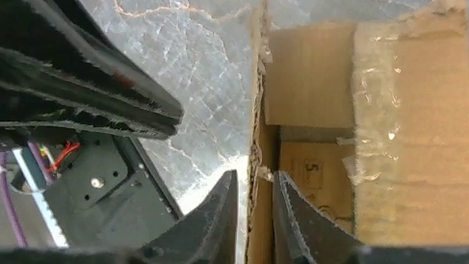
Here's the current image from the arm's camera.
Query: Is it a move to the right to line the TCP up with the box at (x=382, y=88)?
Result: yes
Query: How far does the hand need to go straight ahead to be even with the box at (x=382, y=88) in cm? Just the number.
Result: 5.6
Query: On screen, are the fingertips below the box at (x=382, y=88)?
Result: yes
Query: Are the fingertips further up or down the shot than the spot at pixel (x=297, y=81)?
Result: down
